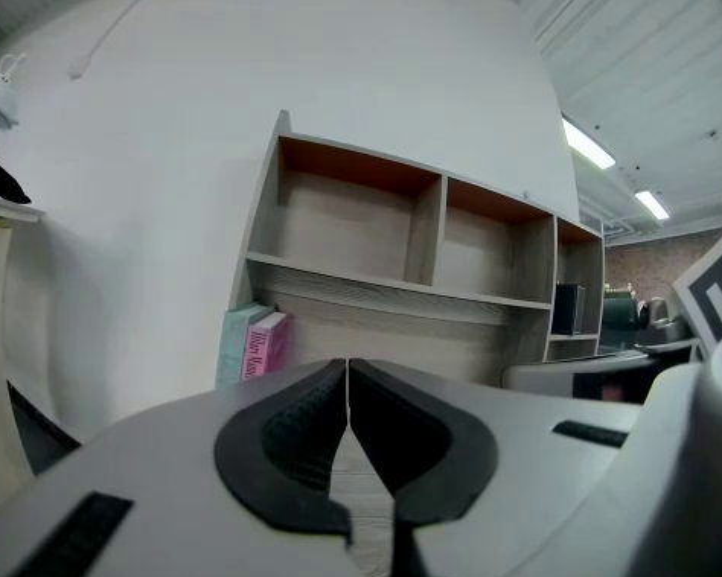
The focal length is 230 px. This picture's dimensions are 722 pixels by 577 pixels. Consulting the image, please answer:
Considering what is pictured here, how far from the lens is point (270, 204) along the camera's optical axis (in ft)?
1.249

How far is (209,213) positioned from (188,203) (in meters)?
0.062

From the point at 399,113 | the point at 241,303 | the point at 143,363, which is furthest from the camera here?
the point at 399,113

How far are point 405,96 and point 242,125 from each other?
0.434m

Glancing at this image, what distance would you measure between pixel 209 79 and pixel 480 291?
2.951 feet

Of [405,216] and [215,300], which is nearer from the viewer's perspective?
[215,300]

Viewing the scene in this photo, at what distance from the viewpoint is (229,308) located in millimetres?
310

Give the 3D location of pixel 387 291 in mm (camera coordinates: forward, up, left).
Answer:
(475, -7, -55)

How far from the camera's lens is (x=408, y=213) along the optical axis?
1.637 feet

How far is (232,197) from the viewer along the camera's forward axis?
0.423 meters

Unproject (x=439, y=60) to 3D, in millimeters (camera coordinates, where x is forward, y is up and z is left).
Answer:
(503, 714, -270)

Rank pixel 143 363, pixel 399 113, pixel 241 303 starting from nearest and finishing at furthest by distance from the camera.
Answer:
pixel 241 303 < pixel 143 363 < pixel 399 113

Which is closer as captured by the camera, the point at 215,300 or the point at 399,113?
the point at 215,300

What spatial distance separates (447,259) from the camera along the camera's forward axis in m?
0.516

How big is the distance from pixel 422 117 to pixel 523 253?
439 millimetres

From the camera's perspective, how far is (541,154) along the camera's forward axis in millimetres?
588

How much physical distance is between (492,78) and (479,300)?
0.800 meters

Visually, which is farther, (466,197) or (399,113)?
(399,113)

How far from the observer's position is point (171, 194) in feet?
1.290

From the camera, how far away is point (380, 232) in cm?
48.8

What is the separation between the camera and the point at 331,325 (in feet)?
1.553

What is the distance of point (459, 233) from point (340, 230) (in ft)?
0.931

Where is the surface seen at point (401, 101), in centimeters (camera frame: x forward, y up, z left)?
(48.4, 48.9, -11.6)
